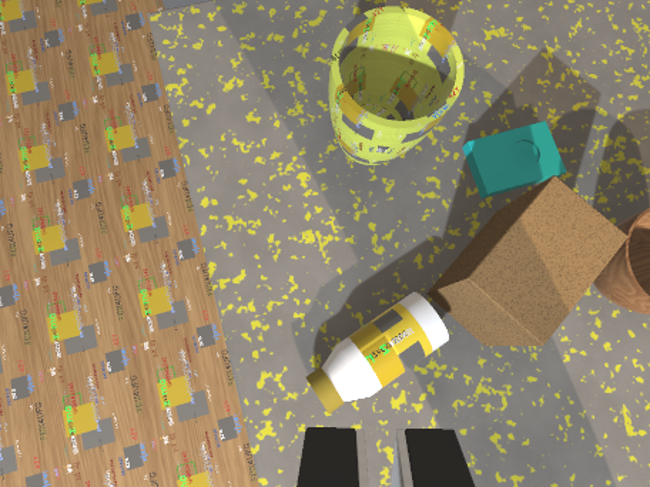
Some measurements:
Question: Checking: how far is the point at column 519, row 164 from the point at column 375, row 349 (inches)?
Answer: 7.6 inches.

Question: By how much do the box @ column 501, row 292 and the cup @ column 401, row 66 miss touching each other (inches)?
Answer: 3.1 inches.

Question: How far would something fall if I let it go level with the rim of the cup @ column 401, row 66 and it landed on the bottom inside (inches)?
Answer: 4.3 inches.

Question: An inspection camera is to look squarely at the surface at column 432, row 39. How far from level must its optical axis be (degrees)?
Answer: 1 degree.

